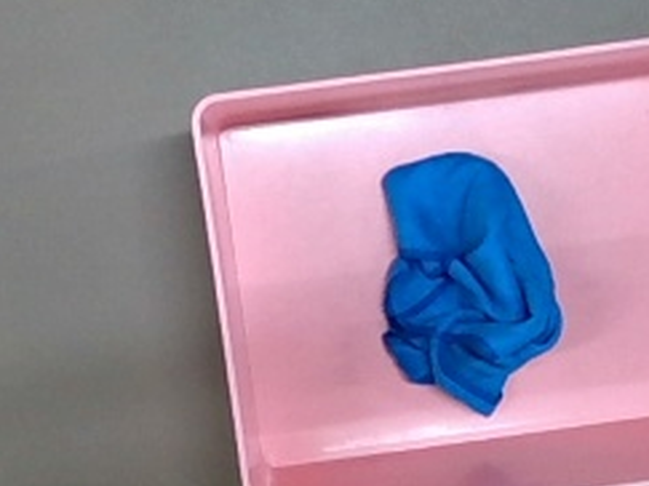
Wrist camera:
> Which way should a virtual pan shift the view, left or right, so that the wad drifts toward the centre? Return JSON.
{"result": "right"}
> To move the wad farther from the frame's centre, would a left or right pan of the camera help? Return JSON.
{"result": "left"}
